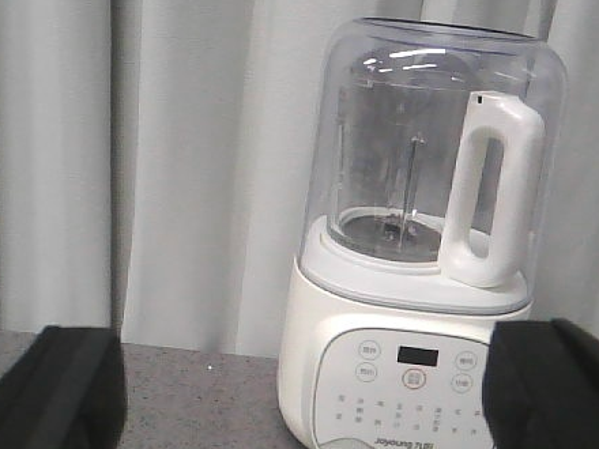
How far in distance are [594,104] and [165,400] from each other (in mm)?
499

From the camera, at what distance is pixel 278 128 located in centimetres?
64.9

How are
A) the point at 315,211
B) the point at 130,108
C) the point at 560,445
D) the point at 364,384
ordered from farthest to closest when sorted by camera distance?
the point at 130,108 → the point at 315,211 → the point at 364,384 → the point at 560,445

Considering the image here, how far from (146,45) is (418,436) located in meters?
0.41

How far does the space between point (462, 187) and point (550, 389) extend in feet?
1.49

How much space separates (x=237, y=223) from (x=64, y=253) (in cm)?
18.2

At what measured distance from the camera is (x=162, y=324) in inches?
28.59

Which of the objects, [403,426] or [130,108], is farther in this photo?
[130,108]

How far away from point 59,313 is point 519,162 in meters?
0.50

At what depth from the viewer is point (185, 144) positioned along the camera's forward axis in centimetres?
66.0

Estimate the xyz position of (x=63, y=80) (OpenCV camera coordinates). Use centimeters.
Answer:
(-22.4, -13.7, 64.0)

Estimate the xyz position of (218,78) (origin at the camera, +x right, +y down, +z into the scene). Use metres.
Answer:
(-0.079, -0.142, 0.649)

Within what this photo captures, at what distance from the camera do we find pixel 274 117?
64.7 centimetres

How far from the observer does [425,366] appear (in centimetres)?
51.1

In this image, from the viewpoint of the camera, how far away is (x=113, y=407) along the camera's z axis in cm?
10.4

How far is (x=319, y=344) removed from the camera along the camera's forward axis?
52.2 cm

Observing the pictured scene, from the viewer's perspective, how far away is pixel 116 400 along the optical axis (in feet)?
0.34

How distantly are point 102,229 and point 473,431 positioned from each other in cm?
40.7

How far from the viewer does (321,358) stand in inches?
20.41

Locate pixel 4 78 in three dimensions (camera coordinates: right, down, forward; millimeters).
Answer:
(-292, -146, 671)

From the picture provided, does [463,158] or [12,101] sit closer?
[463,158]

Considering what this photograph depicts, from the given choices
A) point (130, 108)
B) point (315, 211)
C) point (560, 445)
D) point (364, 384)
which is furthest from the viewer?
point (130, 108)

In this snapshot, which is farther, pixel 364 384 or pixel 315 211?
pixel 315 211
